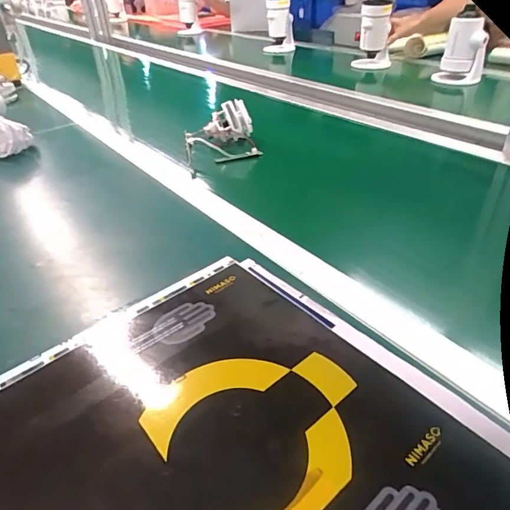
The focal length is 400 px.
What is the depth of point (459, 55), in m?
0.83
